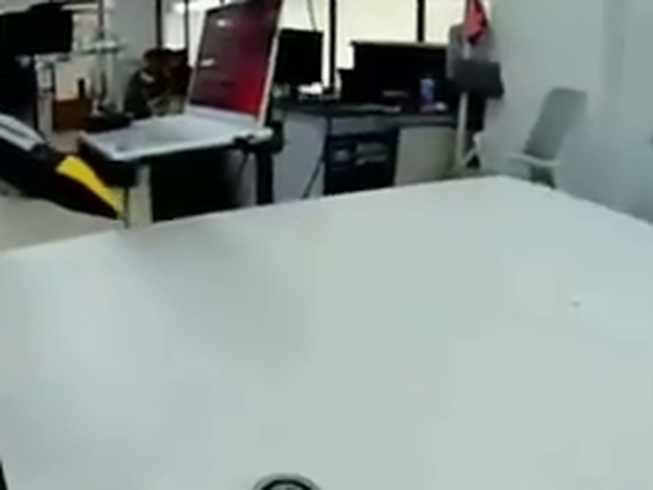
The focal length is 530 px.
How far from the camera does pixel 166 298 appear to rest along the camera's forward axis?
1.638ft

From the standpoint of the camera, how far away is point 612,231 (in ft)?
2.849

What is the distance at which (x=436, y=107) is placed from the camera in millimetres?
2533

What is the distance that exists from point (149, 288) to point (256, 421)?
23.7cm

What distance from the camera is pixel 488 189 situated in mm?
1083

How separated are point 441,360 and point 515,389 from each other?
0.071m

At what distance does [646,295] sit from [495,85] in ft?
6.583

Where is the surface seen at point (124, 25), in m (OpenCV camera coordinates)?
(-1.733, -2.000, 4.162)

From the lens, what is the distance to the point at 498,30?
235.3 centimetres

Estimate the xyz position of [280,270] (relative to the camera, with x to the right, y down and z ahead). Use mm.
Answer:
(-52, 30, 591)

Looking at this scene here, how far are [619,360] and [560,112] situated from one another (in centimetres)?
199.8

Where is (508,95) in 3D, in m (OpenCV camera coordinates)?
(0.908, -0.714, 2.380)

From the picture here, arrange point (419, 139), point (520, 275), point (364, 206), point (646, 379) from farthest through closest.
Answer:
point (419, 139), point (364, 206), point (520, 275), point (646, 379)

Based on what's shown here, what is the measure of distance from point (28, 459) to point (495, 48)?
2607mm

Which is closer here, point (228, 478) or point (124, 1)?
point (228, 478)

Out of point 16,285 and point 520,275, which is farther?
point 520,275

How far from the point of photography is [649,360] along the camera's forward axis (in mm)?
455

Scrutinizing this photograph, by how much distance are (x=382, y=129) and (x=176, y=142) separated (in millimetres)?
1673

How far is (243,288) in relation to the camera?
0.539m

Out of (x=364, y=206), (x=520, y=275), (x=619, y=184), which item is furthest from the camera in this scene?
(x=619, y=184)

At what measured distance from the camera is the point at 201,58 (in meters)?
0.993

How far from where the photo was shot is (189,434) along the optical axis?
12.62 inches

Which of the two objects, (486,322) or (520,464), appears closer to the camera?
(520,464)
